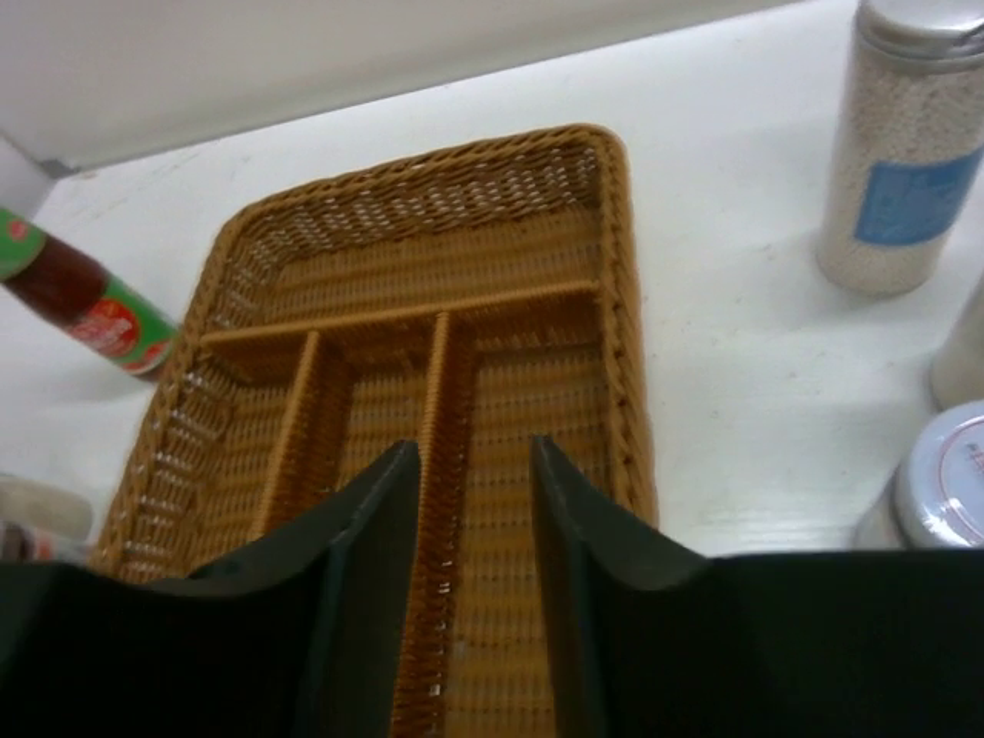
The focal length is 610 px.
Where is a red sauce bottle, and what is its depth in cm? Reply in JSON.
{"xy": [49, 275], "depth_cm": 38.3}
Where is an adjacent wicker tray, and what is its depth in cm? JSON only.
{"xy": [329, 354], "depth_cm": 36.1}
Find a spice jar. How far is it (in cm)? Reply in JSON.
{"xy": [910, 131], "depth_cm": 23.5}
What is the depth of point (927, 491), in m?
0.184
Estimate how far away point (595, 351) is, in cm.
34.7
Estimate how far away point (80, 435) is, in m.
0.467
